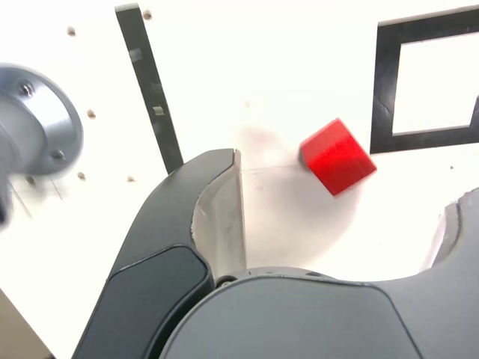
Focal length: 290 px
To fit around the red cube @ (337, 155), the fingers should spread 0.040 m.
